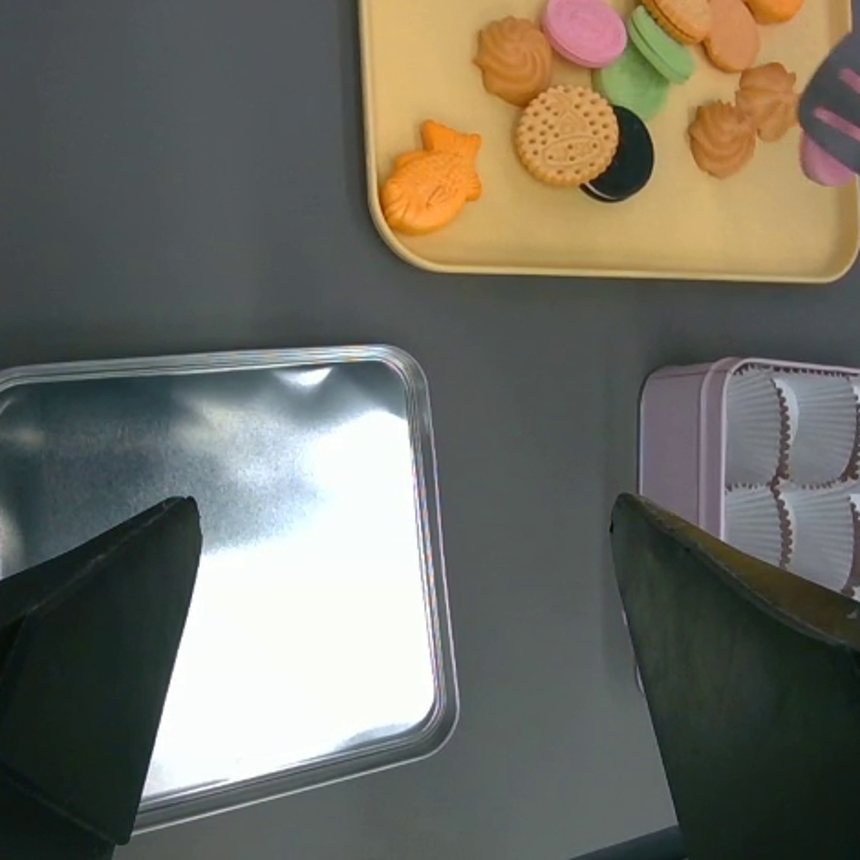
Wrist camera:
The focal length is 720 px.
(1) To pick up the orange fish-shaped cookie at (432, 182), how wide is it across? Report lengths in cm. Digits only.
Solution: 4.0
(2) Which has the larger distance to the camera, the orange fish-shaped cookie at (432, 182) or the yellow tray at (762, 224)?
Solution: yellow tray
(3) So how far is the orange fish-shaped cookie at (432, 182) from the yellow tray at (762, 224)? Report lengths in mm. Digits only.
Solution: 215
